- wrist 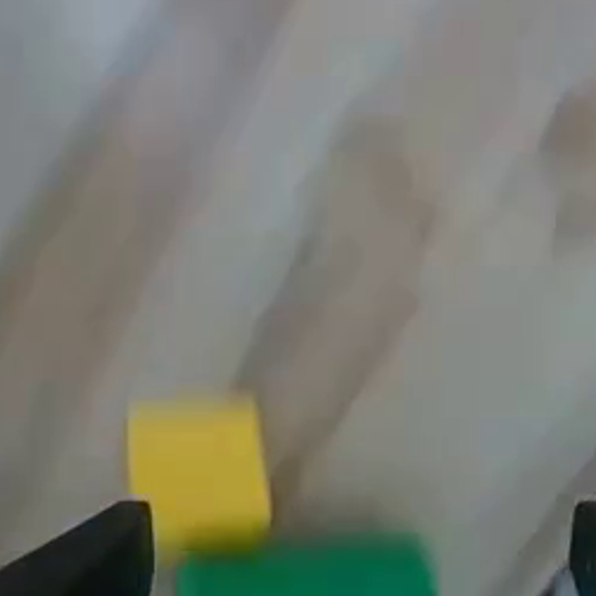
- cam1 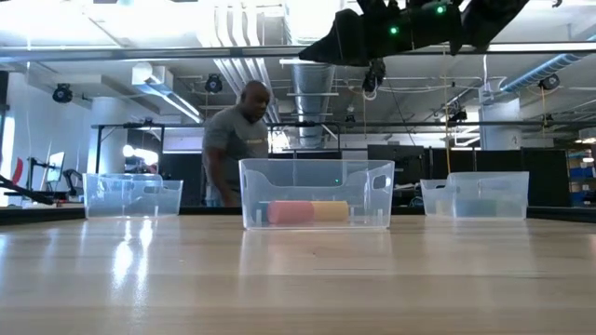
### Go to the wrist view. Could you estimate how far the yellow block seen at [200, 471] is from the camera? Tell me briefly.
About 17.6 centimetres.

